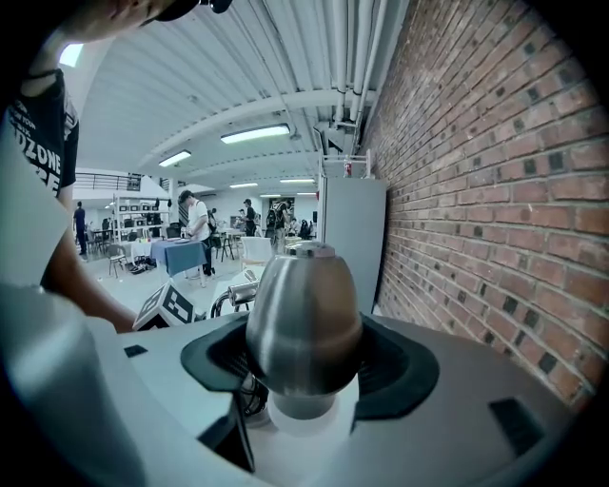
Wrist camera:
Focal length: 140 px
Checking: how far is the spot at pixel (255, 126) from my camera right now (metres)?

2.203 metres

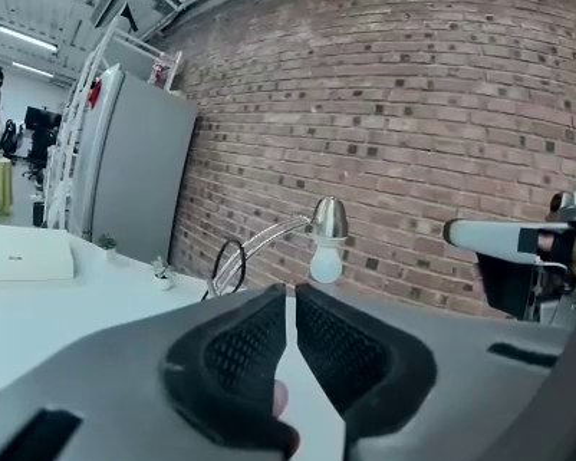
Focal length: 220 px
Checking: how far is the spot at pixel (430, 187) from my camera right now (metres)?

0.672 metres

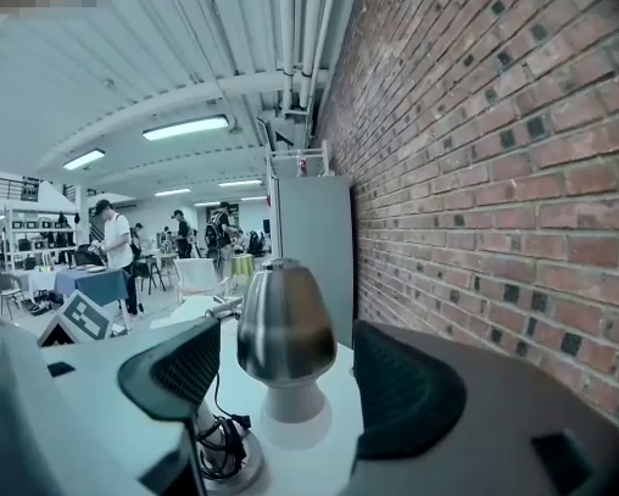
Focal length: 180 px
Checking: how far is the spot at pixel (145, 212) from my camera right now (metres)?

3.370 metres

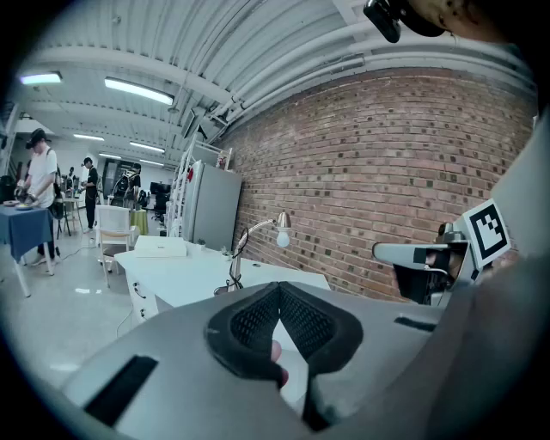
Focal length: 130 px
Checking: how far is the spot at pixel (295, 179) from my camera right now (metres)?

1.115 metres

